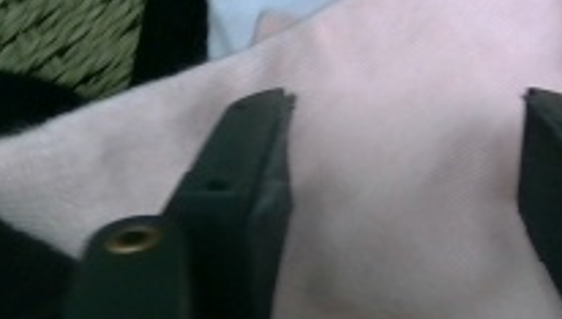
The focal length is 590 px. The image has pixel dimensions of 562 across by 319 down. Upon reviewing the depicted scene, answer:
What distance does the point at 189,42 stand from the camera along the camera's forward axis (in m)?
0.152

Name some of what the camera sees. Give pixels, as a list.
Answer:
- pink cloth [426,181]

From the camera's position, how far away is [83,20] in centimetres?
16.6

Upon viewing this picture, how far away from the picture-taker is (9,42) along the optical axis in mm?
167

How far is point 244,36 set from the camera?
13.6 cm

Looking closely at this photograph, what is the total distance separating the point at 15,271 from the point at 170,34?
67 millimetres

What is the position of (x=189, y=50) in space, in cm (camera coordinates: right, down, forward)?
(-2.3, -2.8, 15.2)

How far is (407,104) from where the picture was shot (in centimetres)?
10.4

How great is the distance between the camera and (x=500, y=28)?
0.105 metres

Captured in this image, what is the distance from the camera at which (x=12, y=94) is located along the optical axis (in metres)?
0.147

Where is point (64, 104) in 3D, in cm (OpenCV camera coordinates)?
(-5.2, -1.4, 14.9)

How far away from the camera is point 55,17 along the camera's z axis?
16.7 cm

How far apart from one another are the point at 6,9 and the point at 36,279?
0.074 m
